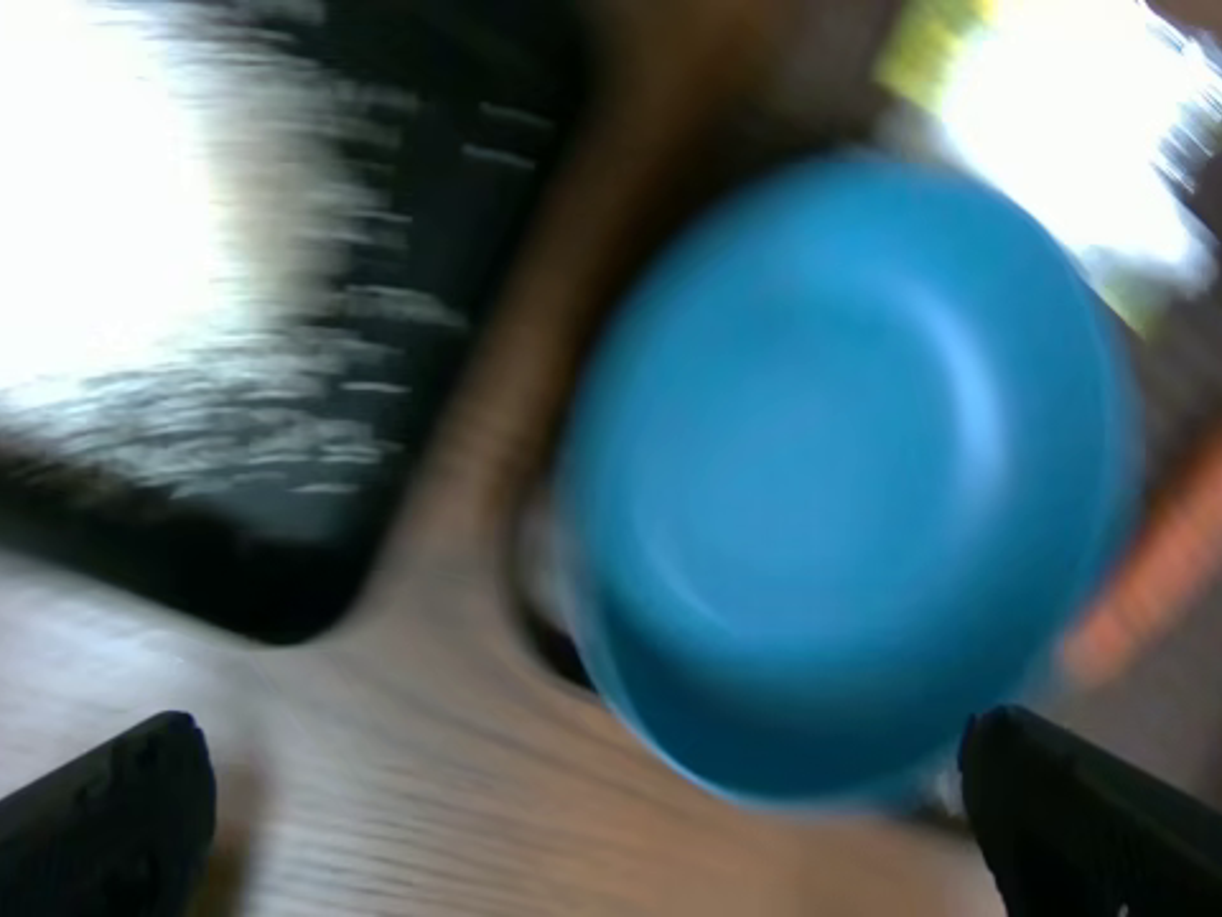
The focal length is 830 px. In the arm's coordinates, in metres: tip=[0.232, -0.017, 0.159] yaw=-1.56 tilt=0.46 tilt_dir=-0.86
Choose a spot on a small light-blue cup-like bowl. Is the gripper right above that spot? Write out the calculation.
Small light-blue cup-like bowl: pixel (843, 482)
Going straight down, the gripper lands at: (378, 482)
Offset right in the picture ≈ 0.168 m
Offset up in the picture ≈ -0.009 m
Picture right, in the arm's axes = (cos(yaw), sin(yaw)) = (cos(-1.56), sin(-1.56)) = (0.011, -1.000)
Picture up, in the arm's axes = (-sin(yaw), cos(yaw)) = (1.000, 0.011)
Move = offset right * picture right + offset up * picture up = 0.168 * (0.011, -1.000) + (-0.009) * (1.000, 0.011) = (-0.007, -0.168) m
Target = tip + move = (0.232, -0.017) + (-0.007, -0.168) = (0.225, -0.185) m
Length of the move = sqrt((-0.007)^2 + (-0.168)^2) = 0.168 m
Lined up (within 0.02 m)? 0.168 >= 0.02, so no
